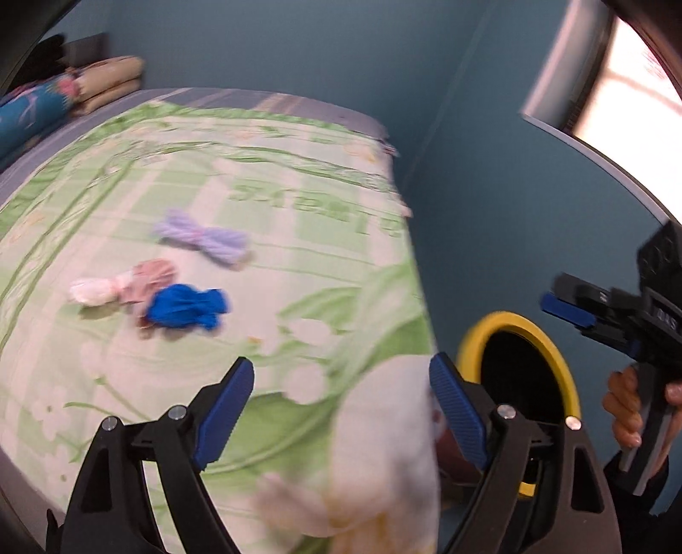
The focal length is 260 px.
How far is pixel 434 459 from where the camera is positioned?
252mm

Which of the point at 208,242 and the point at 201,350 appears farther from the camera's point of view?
the point at 208,242

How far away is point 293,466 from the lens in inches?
7.85

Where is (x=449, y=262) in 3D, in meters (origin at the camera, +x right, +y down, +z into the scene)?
(0.423, -0.108, 0.966)

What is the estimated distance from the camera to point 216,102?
0.888 meters

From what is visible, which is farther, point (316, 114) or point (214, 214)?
point (316, 114)

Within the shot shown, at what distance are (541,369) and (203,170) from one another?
750mm

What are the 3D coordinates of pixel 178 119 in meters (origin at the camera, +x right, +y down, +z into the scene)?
(-0.546, -0.571, 0.612)

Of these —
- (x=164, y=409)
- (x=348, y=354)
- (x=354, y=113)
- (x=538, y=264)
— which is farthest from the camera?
(x=354, y=113)

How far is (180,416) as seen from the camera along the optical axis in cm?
6.8

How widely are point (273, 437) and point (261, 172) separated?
1.603 ft

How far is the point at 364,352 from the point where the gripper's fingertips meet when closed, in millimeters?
183

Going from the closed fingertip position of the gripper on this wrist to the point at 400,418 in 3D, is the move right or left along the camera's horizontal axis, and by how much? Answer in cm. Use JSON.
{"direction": "right", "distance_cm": 6.7}

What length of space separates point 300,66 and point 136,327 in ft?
5.305

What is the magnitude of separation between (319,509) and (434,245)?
3.614 ft

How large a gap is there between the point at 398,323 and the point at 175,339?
0.287 metres

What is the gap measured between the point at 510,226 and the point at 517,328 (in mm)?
456

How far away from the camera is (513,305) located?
1.912 feet

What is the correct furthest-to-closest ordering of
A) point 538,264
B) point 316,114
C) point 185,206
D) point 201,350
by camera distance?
point 316,114 → point 538,264 → point 185,206 → point 201,350

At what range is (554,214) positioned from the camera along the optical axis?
0.473m

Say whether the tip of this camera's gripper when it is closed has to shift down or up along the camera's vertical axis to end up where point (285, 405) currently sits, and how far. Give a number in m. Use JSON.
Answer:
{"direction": "down", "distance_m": 0.080}

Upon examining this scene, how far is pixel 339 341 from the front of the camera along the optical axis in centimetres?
30.8

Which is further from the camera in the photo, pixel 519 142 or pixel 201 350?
pixel 519 142

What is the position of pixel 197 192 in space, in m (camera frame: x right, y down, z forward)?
(-0.268, -0.182, 0.414)

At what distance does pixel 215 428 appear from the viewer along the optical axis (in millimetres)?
73

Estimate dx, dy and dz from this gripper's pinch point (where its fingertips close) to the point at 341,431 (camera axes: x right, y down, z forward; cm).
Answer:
(0.1, 10.8, 10.6)

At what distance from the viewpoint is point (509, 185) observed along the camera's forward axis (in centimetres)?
66.0
